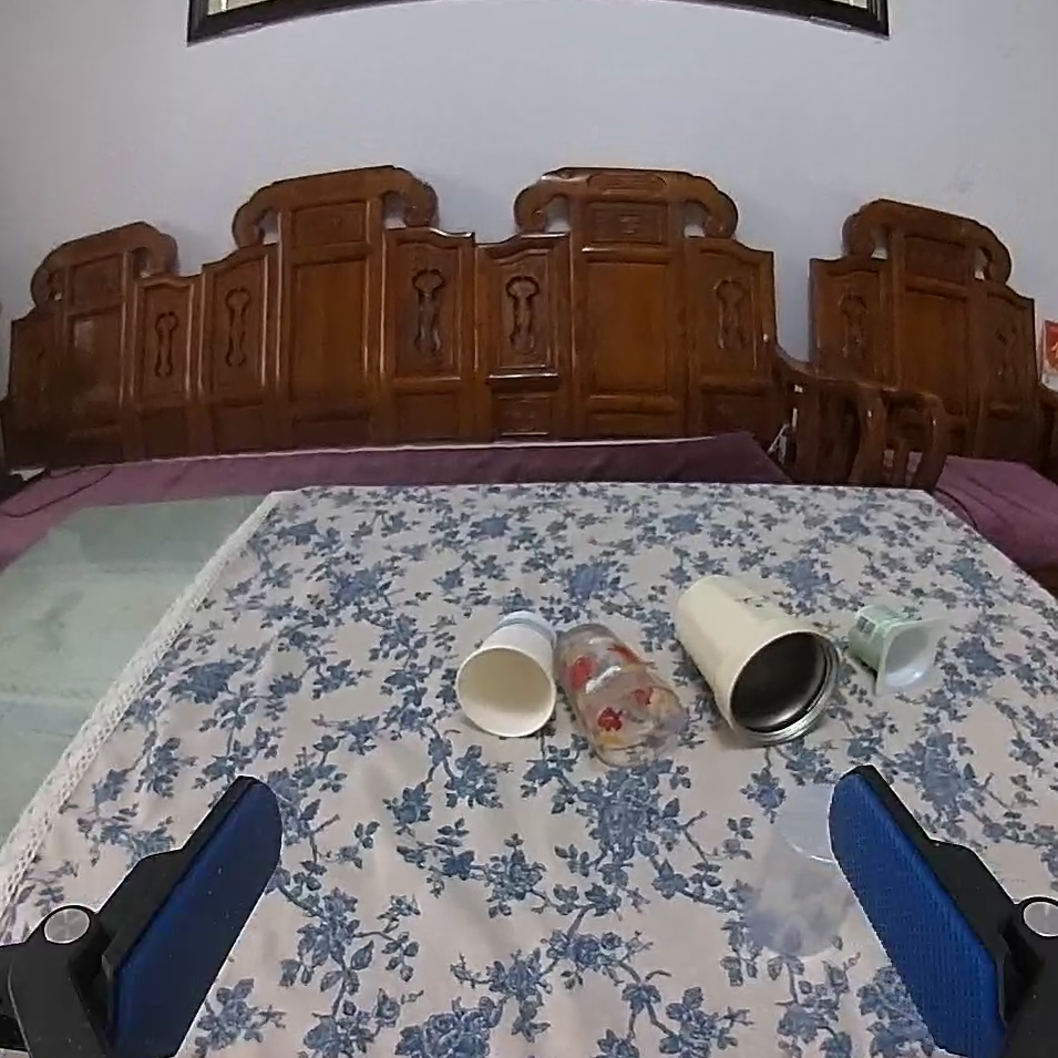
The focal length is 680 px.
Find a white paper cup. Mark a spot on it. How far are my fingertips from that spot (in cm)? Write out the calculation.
Where the fingertips would meet: at (557, 763), depth ≈ 13.1 cm
White paper cup: at (506, 675), depth ≈ 46.4 cm
Forward = object depth − fingertip depth = 46.4 − 13.1 = 33.3 cm
Right of the fingertips ≈ -3.5 cm
Down from the fingertips ≈ 2.7 cm
Total distance = √(forward² + right² + down²) = √(33.3² + (-3.5)² + 2.7²) = 33.6 cm
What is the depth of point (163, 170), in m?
1.322
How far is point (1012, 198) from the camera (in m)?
1.346
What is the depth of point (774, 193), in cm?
140.1
